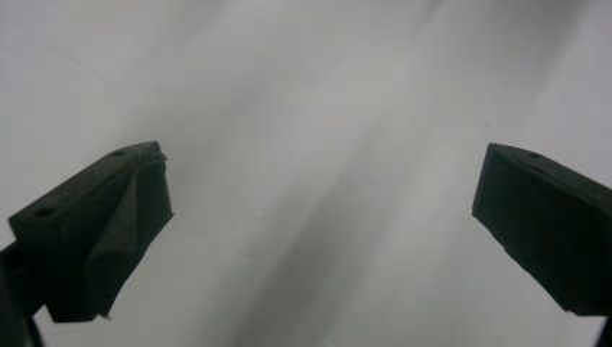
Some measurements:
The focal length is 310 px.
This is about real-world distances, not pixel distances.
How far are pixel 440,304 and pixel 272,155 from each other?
Roughly 11.0 centimeters.
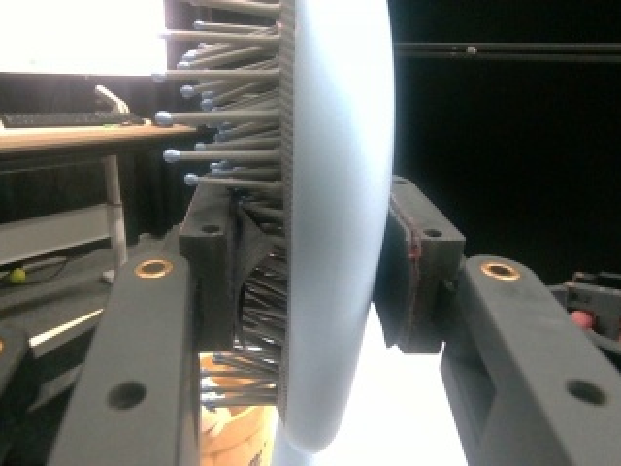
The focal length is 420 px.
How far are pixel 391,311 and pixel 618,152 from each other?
Roughly 110.0 centimeters.
